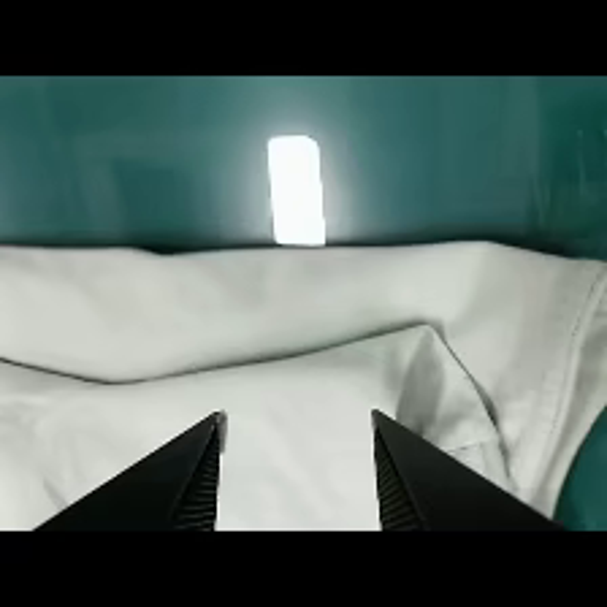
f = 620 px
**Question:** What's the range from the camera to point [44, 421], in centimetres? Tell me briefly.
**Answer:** The estimated depth of point [44, 421] from the camera is 34.5 centimetres.

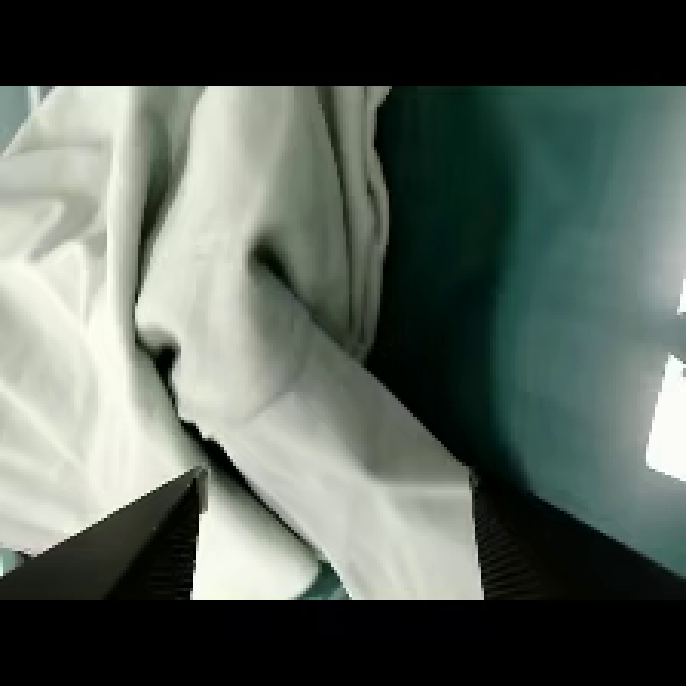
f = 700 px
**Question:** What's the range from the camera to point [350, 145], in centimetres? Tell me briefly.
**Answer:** The estimated depth of point [350, 145] from the camera is 17.3 centimetres.

